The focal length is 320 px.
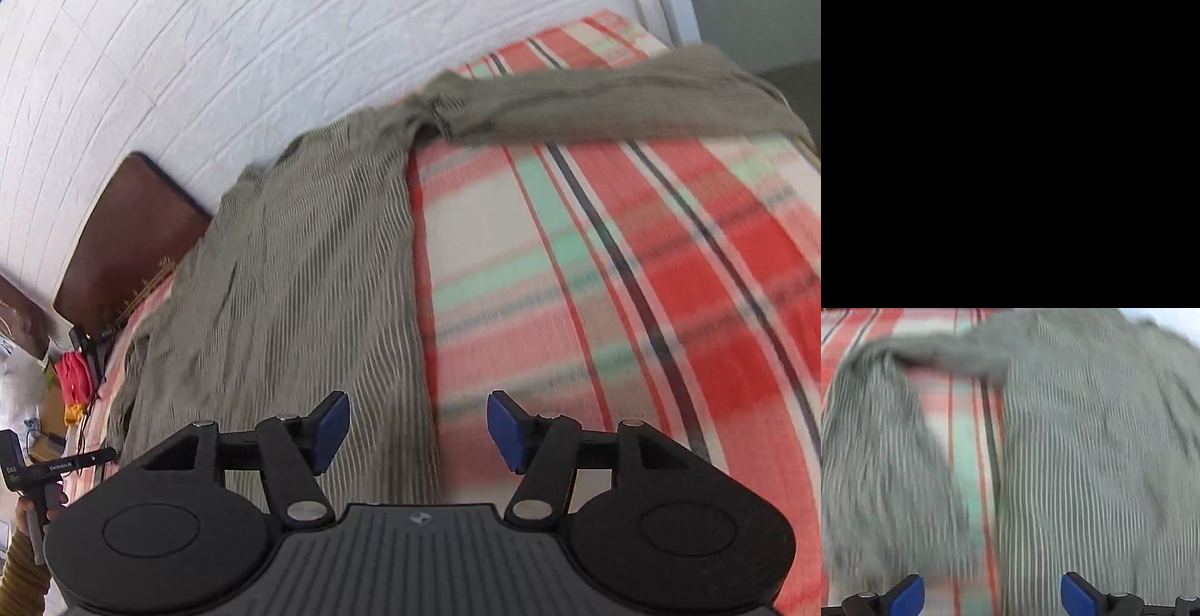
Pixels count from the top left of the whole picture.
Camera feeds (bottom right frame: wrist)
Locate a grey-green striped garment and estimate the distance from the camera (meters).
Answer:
[1110, 452], 0.263 meters

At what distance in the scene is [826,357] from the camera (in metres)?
0.318

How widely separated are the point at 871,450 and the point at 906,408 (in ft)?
0.198

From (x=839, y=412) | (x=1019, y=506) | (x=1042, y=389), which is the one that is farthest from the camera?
(x=1042, y=389)

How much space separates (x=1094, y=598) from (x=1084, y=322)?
1.366 ft

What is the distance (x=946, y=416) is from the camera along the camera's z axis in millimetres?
274

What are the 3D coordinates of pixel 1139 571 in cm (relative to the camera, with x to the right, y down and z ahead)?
(8.6, 6.9, 19.1)

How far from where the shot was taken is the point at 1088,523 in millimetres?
207

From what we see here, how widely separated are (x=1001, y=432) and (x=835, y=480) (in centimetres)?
14.0

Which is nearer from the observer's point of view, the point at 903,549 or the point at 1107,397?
the point at 903,549

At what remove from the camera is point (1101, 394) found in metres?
0.321

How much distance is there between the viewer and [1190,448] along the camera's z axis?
0.981 feet

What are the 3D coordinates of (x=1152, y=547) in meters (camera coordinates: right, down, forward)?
(0.101, 0.057, 0.206)

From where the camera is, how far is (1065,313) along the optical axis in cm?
42.5

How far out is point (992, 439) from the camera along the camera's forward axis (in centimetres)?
26.3

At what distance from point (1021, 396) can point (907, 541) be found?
15.8 centimetres

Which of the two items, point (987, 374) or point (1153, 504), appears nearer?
point (1153, 504)

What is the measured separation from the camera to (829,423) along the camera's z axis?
234 mm
